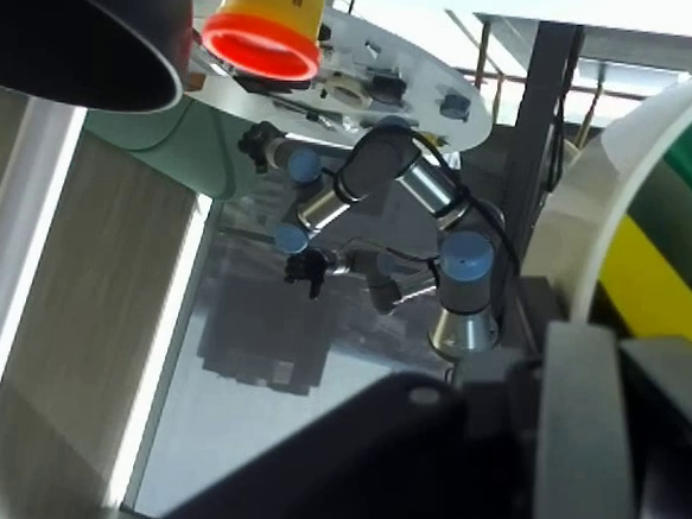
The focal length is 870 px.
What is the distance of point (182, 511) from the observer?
9.7cm

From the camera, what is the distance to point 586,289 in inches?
5.63

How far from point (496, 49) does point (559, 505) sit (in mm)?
3037

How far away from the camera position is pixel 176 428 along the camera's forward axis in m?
4.04

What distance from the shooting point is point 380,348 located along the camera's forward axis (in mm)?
3882

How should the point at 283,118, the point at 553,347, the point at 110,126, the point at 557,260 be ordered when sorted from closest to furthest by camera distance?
1. the point at 553,347
2. the point at 557,260
3. the point at 283,118
4. the point at 110,126

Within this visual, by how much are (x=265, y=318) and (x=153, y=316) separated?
0.49 m

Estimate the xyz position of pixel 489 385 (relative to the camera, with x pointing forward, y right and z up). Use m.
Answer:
(0.129, 0.021, -0.019)

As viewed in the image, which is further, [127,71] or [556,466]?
[127,71]

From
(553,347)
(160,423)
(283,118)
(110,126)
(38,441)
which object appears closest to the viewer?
(553,347)

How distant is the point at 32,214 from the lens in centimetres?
41.3

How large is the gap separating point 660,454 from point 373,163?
4.711ft

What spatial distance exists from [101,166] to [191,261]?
841 millimetres

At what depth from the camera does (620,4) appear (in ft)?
1.14

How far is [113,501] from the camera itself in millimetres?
3897

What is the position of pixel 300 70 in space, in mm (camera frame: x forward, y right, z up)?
(384, -20, 84)

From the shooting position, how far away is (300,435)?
0.11 metres

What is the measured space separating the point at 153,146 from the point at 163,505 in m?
1.71

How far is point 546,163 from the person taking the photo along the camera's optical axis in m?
1.91

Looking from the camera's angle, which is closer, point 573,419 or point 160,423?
point 573,419

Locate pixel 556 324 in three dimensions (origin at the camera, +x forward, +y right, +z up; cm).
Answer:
(13.5, 3.3, -1.0)

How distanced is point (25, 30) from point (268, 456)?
31.8 cm

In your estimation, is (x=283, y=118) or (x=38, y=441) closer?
(x=283, y=118)
